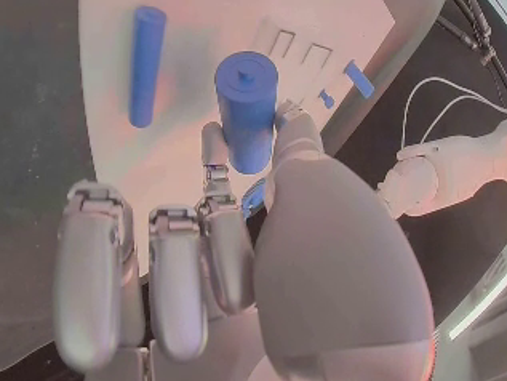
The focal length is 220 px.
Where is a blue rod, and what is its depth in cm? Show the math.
Pixel: (147, 66)
Edges: (140, 127), (151, 6)
Span in pixels = sqrt((151 - 140)^2 + (127 - 6)^2) = 121 px
Physical span: about 5.0 cm
Depth = focal length * physical span / span in pixels = 220 * 5.0 / 121 = 9.1 cm
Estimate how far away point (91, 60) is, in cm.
7.4
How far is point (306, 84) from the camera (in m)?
0.191
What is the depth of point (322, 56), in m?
0.173
